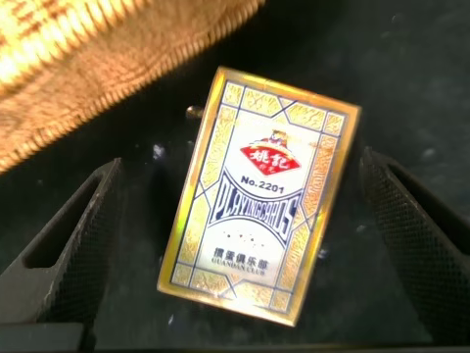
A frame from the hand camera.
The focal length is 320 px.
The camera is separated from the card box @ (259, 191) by 5 inches.
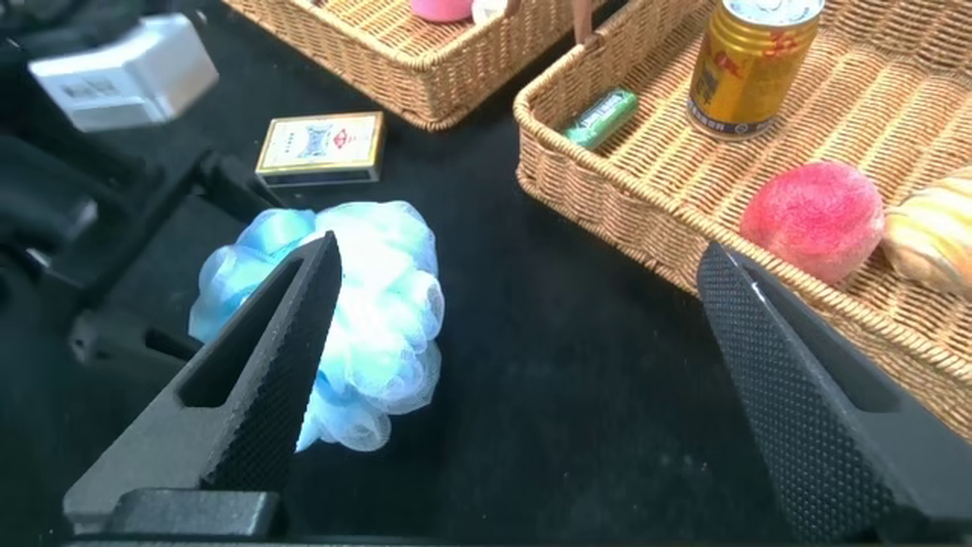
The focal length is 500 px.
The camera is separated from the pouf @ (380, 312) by 9 inches.
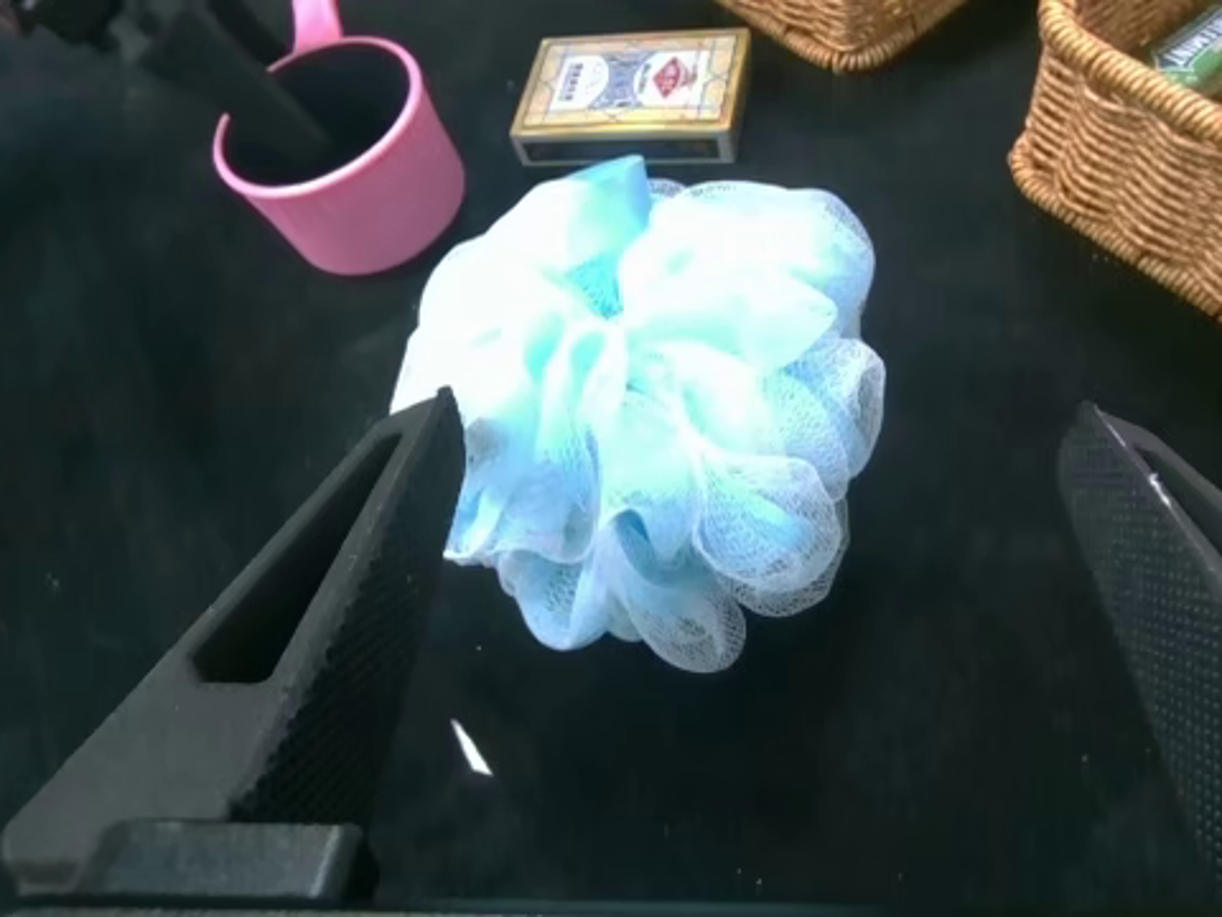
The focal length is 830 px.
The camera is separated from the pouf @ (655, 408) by 7 inches.
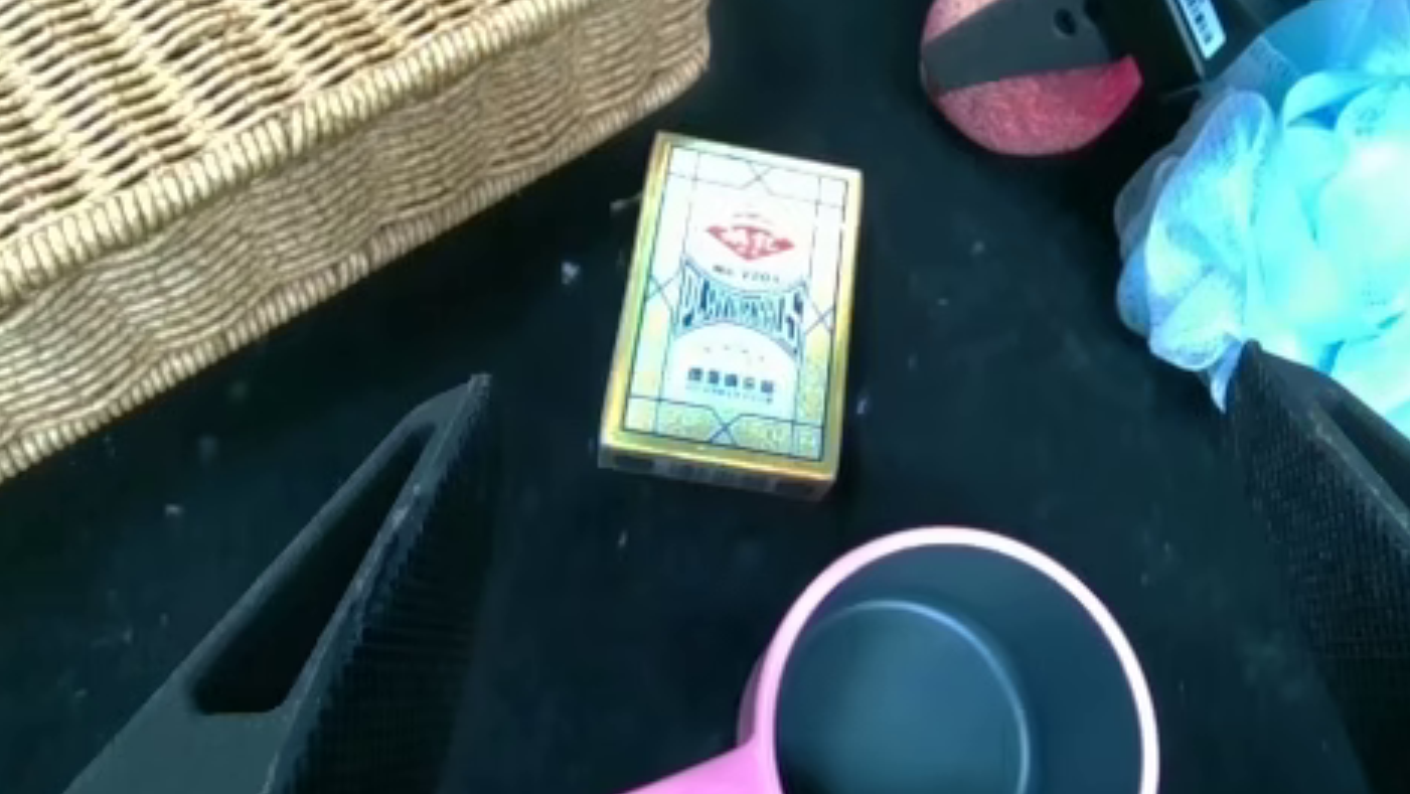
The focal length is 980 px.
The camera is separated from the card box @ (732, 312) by 10 inches.
